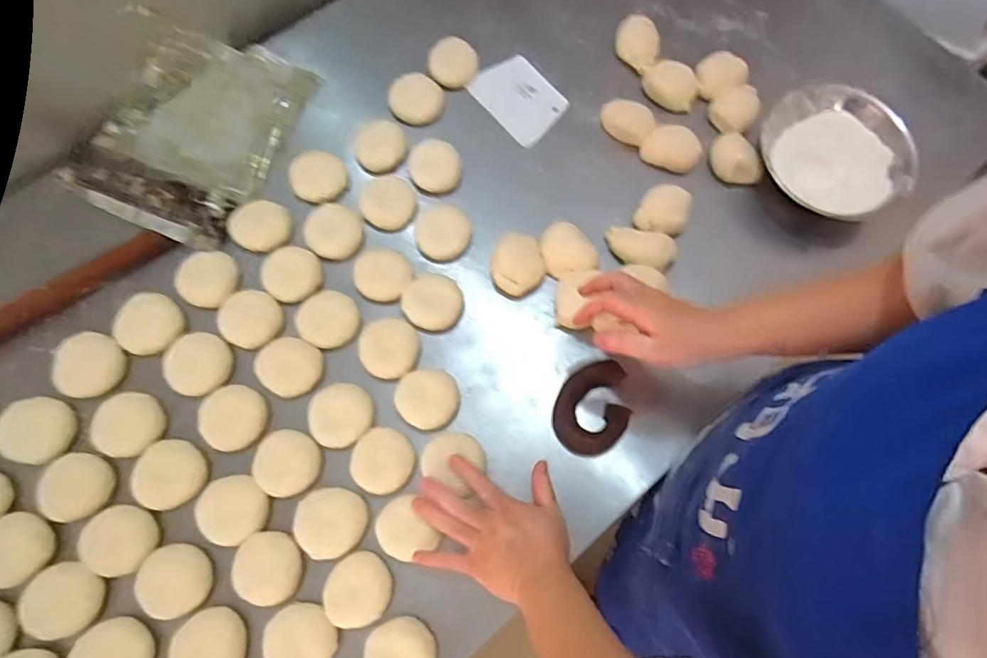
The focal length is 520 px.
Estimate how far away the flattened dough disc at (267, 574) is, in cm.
53.4
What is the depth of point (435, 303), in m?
0.611
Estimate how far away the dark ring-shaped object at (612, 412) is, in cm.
59.7
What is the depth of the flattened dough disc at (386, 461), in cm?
56.7
